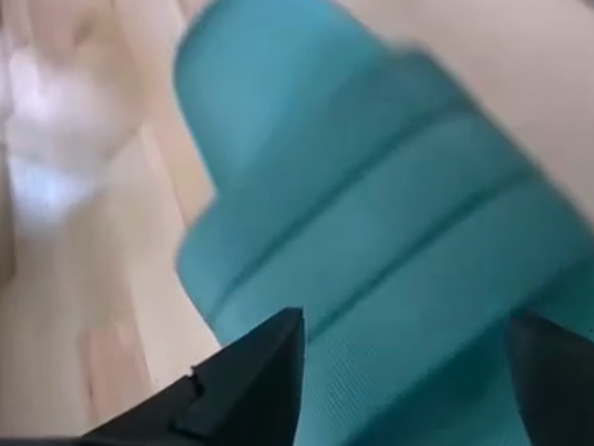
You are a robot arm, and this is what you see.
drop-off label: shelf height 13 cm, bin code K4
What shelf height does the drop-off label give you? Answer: 13 cm
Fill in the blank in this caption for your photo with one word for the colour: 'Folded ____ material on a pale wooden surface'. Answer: Teal
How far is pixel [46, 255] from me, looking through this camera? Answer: That's 0.346 meters.
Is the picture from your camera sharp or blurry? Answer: It is blurry, with soft edges across most of the view.
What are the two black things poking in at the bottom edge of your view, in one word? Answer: Fingers
